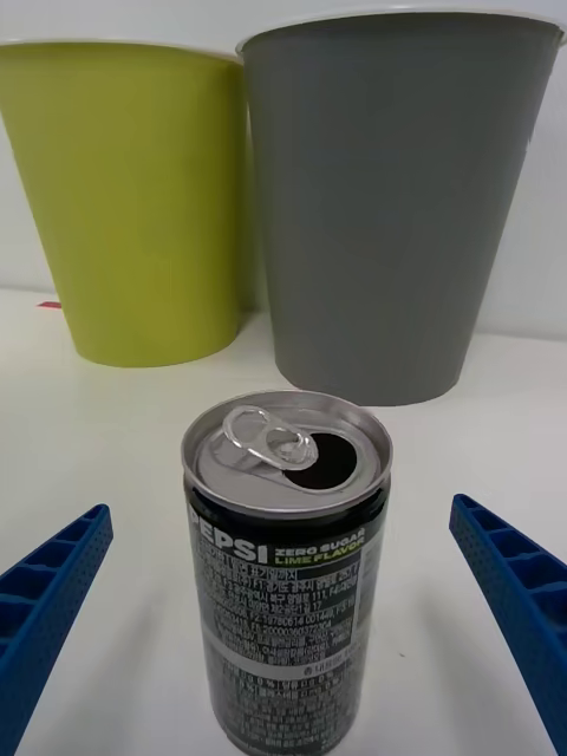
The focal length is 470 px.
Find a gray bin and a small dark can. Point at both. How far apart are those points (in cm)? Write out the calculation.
Gray bin: pixel (386, 187), depth ~ 26.4 cm
Small dark can: pixel (286, 521), depth ~ 9.7 cm
Difference in the image plane ~ 15.3 cm
Depth difference = 26.4 - 9.7 = 16.7 cm
Distance = sqrt(difference in the image plane**2 + depth difference**2) = sqrt(15.3**2 + 16.7**2) = 22.6 cm
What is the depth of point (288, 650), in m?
0.11
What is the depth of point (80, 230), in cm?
34.3
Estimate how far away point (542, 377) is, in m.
0.38
